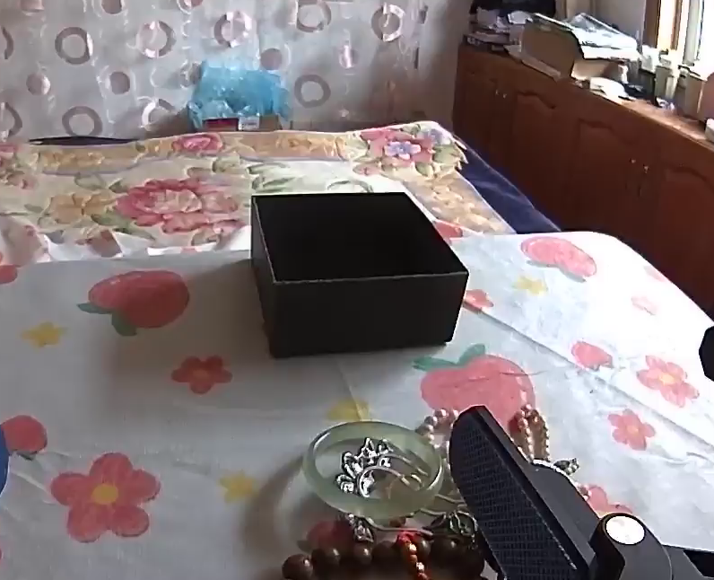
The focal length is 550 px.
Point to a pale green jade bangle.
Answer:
(375, 472)

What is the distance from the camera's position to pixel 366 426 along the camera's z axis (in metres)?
0.298

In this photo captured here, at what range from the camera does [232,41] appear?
6.513 feet

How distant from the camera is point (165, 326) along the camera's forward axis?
360 millimetres

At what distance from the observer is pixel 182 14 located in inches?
72.81

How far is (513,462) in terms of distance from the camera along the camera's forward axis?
9.1 centimetres

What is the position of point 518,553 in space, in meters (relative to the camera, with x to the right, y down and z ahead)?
(0.029, 0.044, 0.083)

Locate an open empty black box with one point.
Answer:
[357, 270]

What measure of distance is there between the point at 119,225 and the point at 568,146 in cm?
146.0

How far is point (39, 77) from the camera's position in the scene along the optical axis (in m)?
1.750

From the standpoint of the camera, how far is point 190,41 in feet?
6.298

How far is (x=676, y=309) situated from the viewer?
1.494 ft

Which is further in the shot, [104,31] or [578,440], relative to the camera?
[104,31]

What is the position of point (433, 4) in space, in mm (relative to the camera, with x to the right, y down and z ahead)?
(381, -1194, 2133)

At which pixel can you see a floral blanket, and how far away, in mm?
(213, 180), 1267 mm

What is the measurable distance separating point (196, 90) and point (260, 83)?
0.846 ft

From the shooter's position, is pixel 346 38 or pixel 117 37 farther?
pixel 346 38

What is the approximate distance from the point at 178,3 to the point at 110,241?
1.351 m

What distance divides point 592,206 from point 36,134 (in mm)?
2081

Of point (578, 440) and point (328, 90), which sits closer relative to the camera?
point (578, 440)
